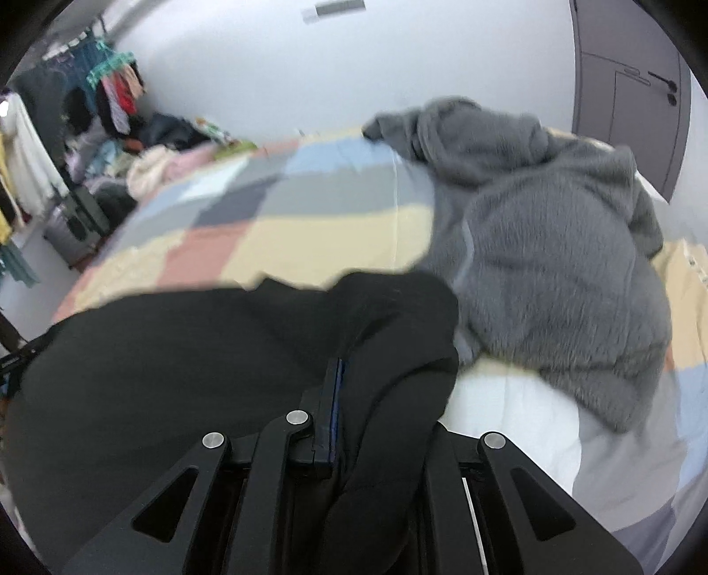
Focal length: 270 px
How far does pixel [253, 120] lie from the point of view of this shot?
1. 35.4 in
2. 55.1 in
2. 55.1 in

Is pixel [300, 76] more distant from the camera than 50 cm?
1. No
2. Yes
2. Yes

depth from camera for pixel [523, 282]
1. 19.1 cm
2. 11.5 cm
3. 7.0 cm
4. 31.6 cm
1. 19.1 cm

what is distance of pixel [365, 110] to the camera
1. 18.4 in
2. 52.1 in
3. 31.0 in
2. 52.1 in

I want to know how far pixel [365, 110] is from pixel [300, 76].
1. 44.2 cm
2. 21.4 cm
1. 44.2 cm

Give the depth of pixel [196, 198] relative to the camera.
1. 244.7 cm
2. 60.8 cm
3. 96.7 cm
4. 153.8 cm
2. 60.8 cm

